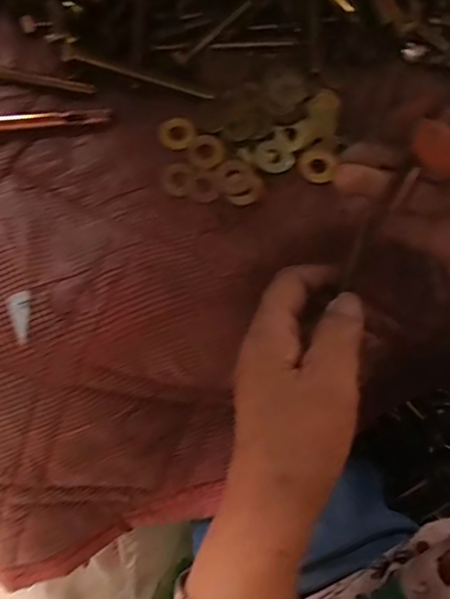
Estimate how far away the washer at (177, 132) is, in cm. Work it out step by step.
Edges: (158, 134), (196, 134)
True span ~ 2.5 cm
Apparent span = 196 - 158 = 38 px
Focal length ~ 470 px
Depth = focal length * true span / apparent span = 470 * 2.5 / 38 = 30.9 cm
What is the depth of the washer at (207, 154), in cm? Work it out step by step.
Edges: (188, 152), (226, 152)
True span ~ 2.4 cm
Apparent span = 226 - 188 = 38 px
Depth = focal length * true span / apparent span = 470 * 2.4 / 38 = 29.7 cm
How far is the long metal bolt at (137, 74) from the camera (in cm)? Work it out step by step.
Edges: (62, 49), (212, 99)
True span ~ 10.9 cm
Apparent span = sqrt((212 - 62)**2 + (99 - 49)**2) = 158 px
Depth = focal length * true span / apparent span = 470 * 10.9 / 158 = 32.4 cm
